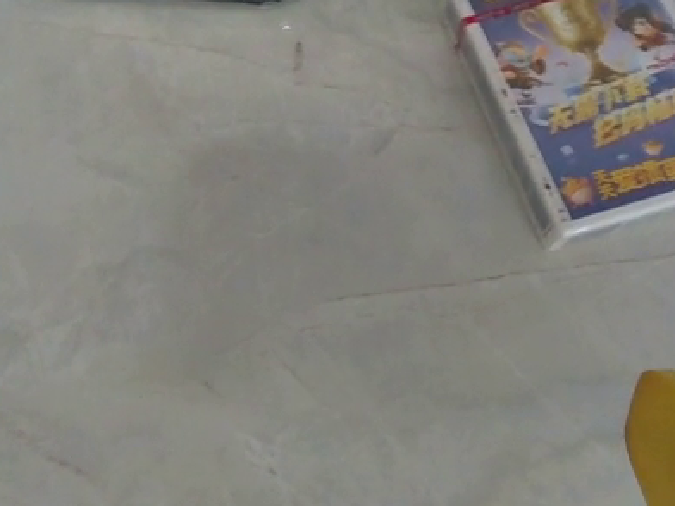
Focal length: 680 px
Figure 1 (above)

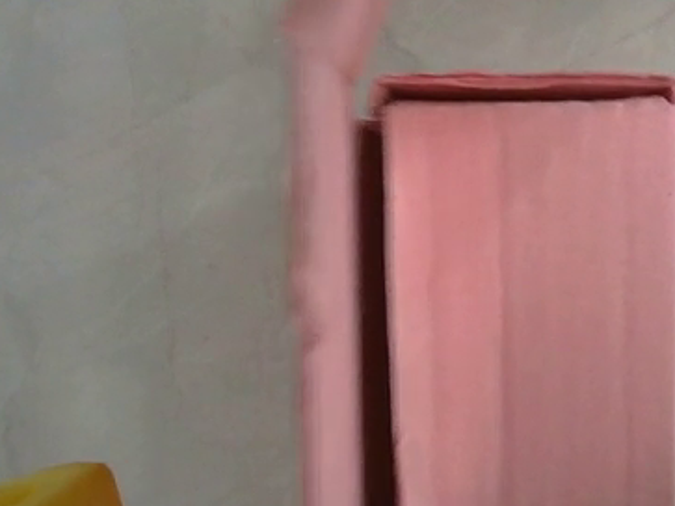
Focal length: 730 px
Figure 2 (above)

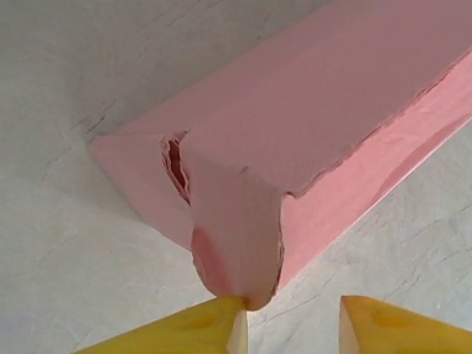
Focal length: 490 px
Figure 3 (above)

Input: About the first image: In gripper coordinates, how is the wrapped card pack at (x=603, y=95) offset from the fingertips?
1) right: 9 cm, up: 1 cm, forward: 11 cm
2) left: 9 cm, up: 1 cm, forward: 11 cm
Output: 1)
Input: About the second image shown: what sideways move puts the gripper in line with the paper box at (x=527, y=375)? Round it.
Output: right: 1 cm
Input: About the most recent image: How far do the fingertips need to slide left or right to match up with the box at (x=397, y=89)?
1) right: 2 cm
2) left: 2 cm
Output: 1)
